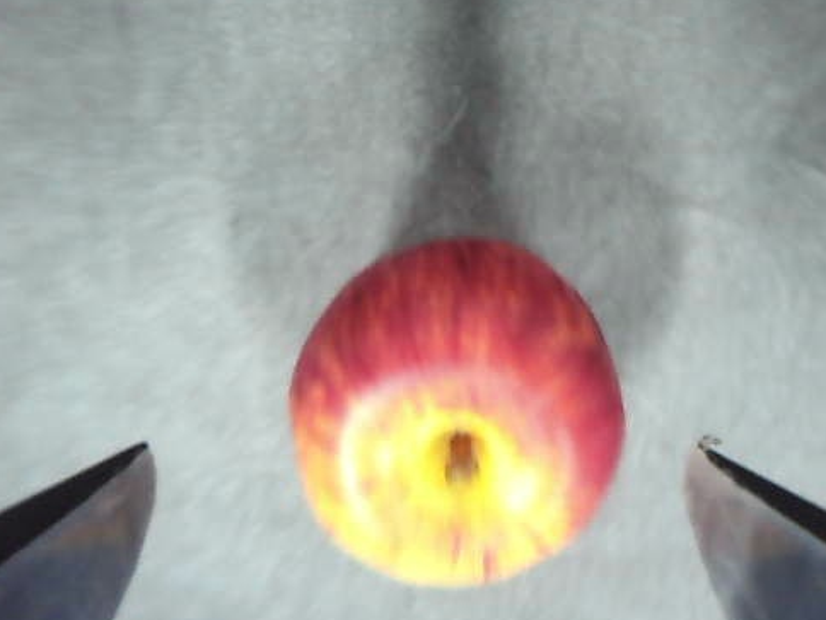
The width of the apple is 2.7 inches.
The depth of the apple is 5.9 inches.
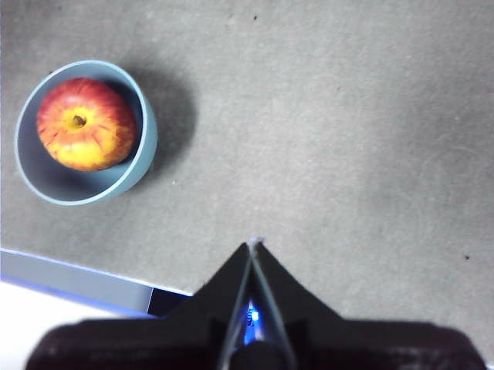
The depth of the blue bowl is 11.9 inches.
